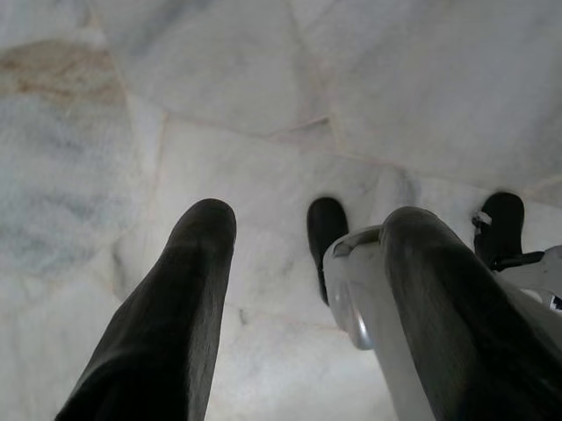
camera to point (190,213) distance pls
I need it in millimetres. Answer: About 93 millimetres from the camera.
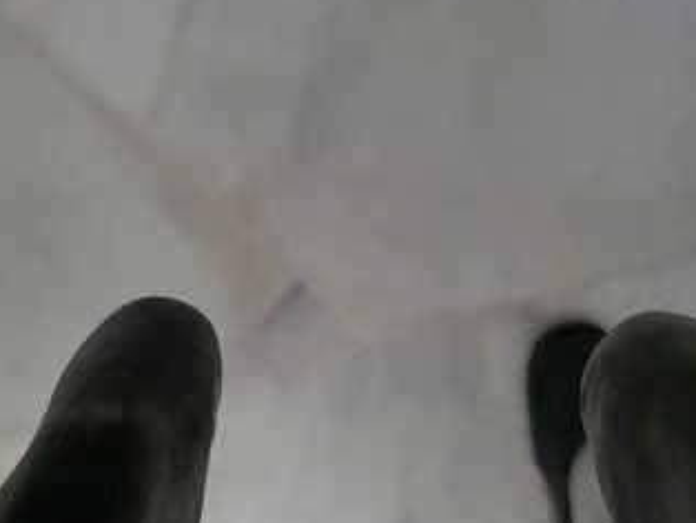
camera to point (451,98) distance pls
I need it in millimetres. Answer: About 624 millimetres from the camera.
